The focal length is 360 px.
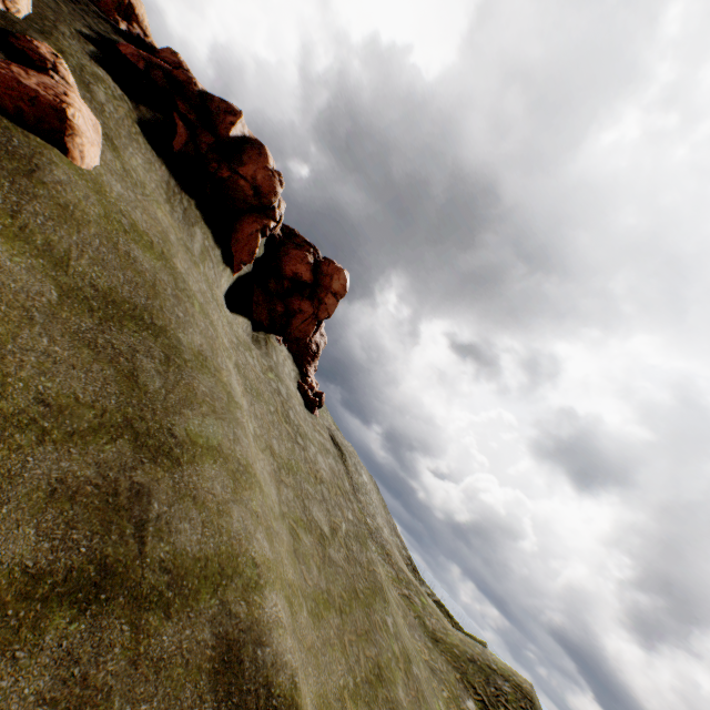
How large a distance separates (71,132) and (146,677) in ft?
42.0

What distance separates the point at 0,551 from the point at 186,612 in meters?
3.73

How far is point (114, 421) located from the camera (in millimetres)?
8375

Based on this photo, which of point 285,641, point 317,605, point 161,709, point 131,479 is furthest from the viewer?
point 317,605

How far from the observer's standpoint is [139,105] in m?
15.7

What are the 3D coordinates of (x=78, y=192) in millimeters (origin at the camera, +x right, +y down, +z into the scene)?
(-7480, -4392, 9594)

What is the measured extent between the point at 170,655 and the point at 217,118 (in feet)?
75.3

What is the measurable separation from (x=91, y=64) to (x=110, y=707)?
777 inches

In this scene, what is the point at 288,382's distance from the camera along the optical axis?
84.9ft

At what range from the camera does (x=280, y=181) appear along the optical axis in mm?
21188

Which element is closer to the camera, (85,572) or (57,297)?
(85,572)

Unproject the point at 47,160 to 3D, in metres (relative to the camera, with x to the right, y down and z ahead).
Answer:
(-7.79, -4.93, 8.98)

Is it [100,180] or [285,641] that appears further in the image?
[100,180]

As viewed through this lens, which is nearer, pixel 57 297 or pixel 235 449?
pixel 57 297

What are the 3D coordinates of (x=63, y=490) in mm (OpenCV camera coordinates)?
(-5588, 2608, 6812)

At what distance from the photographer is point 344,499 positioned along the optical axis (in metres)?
24.0

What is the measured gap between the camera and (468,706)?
27.1m

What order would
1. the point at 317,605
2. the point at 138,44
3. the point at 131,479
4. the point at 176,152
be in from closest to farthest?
the point at 131,479 < the point at 317,605 < the point at 176,152 < the point at 138,44

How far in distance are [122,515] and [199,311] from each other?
27.8 ft

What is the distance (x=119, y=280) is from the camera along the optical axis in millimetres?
10203

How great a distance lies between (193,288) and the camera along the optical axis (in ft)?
47.2

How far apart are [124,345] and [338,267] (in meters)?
22.5

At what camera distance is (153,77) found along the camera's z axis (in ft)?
56.8
